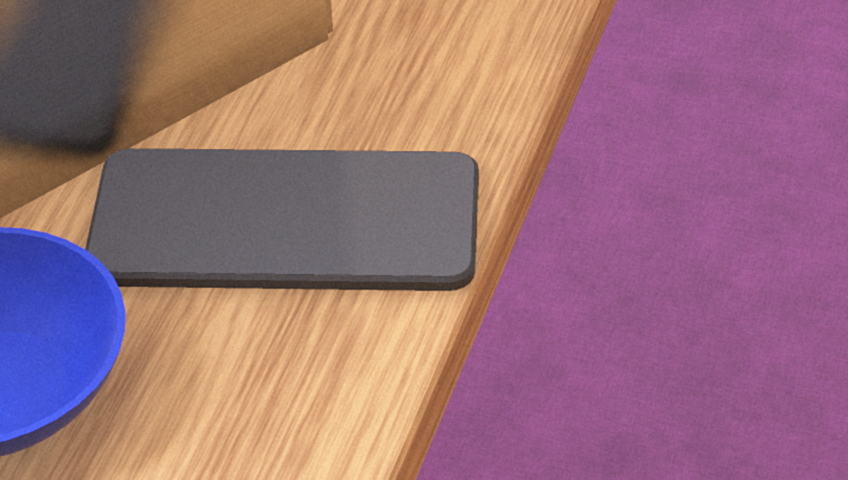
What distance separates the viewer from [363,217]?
89.3 centimetres

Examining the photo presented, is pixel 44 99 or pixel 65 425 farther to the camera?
pixel 44 99

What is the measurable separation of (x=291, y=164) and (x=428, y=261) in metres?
0.08

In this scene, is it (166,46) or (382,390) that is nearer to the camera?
(382,390)

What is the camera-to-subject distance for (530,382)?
1.88m

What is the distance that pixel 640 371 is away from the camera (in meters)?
1.88

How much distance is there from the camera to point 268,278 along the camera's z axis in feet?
2.86

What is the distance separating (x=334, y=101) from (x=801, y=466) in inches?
37.39

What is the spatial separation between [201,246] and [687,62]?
1345 millimetres

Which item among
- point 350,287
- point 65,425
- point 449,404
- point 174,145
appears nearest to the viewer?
point 65,425

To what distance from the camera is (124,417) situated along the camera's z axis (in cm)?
83.1

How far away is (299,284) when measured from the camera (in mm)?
873

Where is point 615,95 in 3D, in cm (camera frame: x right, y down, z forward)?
(18.8, -14.2, 213.8)

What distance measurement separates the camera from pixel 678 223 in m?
2.01

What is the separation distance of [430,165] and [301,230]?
0.07 metres

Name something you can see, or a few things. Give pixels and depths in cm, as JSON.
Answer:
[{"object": "phone", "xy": [287, 219], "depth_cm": 89.4}]

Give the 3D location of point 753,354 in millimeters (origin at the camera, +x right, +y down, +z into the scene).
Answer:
(286, 100, 1892)

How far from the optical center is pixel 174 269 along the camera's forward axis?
87.5cm
